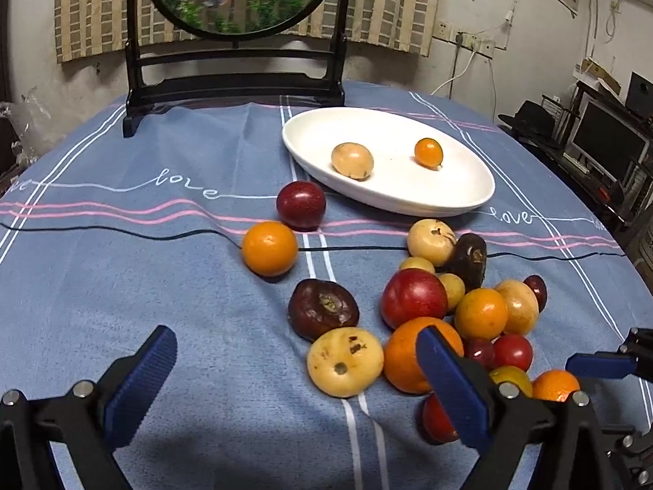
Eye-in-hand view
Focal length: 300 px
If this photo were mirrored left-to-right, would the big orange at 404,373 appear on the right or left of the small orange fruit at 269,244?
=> Left
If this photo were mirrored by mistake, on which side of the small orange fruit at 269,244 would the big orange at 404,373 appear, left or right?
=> Left
